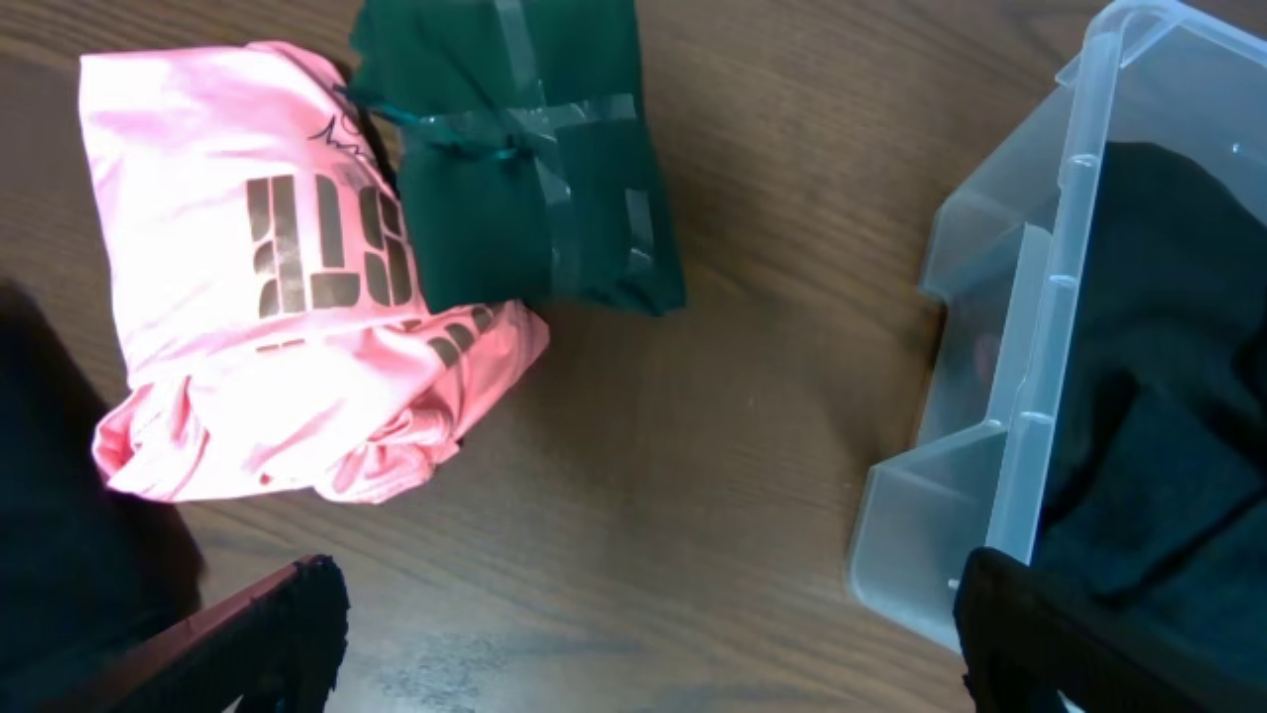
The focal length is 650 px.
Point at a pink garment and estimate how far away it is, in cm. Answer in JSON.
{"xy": [309, 385], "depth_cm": 26.1}
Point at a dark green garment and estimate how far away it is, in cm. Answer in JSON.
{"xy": [507, 246], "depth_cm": 27.6}
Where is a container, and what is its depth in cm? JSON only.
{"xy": [1163, 82], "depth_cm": 27.0}
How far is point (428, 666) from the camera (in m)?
0.28
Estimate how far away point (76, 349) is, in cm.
28.6
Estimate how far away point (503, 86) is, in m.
0.30
